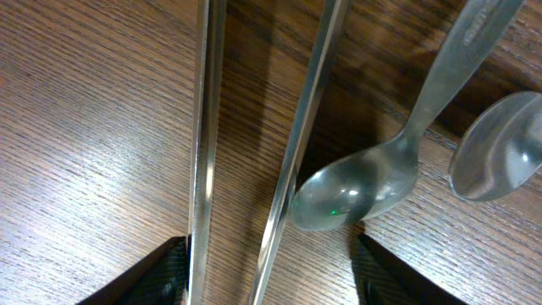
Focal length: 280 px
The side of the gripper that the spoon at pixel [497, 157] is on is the right.
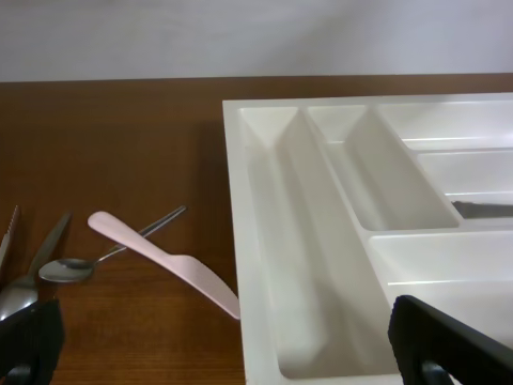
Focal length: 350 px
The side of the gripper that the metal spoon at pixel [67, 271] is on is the left.
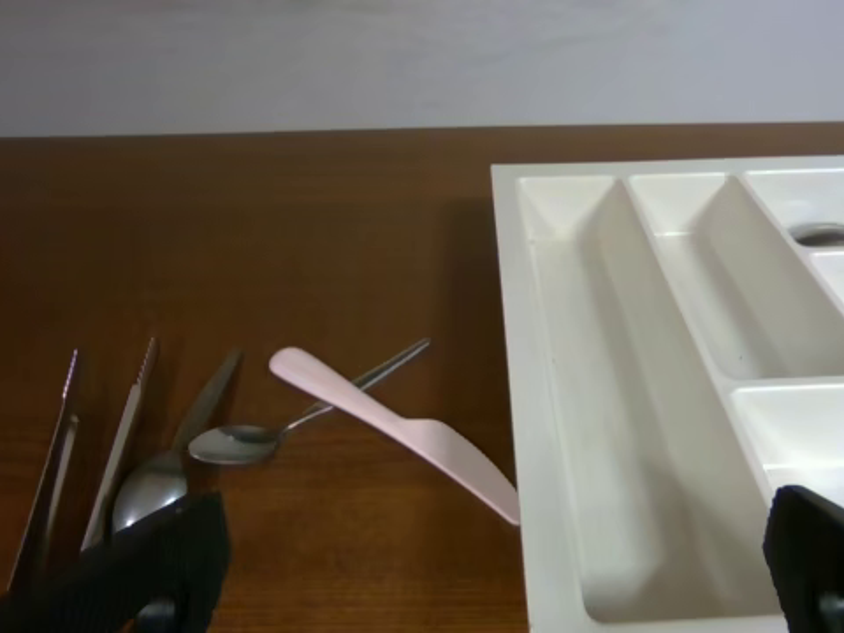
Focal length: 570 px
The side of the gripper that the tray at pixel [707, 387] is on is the right.
